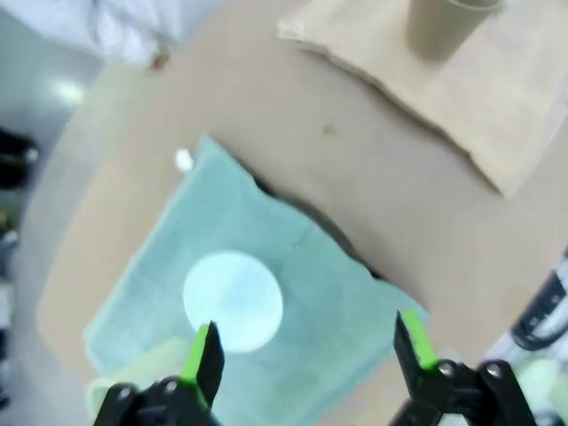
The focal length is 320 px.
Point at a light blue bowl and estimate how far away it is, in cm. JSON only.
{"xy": [232, 299], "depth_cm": 34.9}
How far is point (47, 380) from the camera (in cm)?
129.2
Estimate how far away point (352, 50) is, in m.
0.34
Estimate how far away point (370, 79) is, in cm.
34.0
